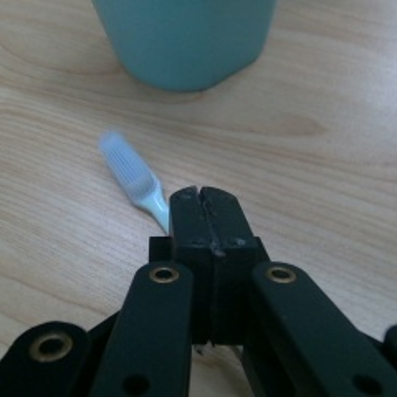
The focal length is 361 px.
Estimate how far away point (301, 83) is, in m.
0.148
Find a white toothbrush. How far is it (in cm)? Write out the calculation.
Position in the image: (133, 179)
Edges: (124, 191), (153, 171)
Apparent size = √((153 − 124)² + (191 − 171)²) = 35 px
Physical size ≈ 1.3 cm
Depth = focal length × physical size / apparent size = 361 × 1.3 / 35 = 13.4 cm
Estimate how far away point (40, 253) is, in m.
0.127
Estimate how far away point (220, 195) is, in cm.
9.5
